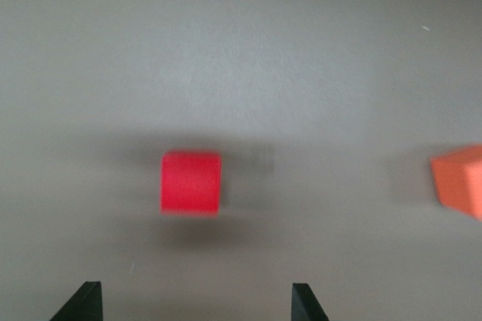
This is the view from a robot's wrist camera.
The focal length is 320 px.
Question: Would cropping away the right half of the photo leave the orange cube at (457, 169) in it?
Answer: no

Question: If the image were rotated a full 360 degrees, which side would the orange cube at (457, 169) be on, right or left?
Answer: right

